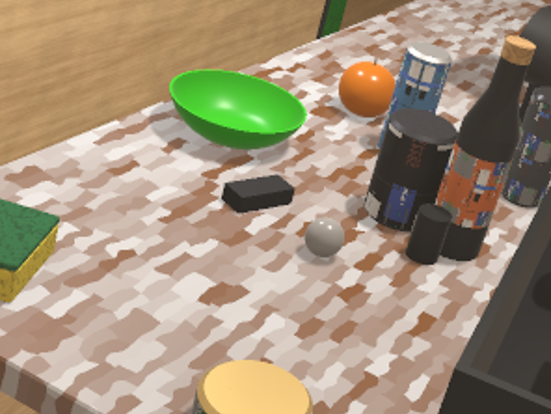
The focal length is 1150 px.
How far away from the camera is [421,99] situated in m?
1.29

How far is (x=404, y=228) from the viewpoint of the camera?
1.18 m

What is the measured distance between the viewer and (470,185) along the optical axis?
3.677ft

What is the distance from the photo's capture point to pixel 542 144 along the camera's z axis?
4.134ft

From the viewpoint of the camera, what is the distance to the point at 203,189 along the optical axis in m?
1.18

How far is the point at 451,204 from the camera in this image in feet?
3.73
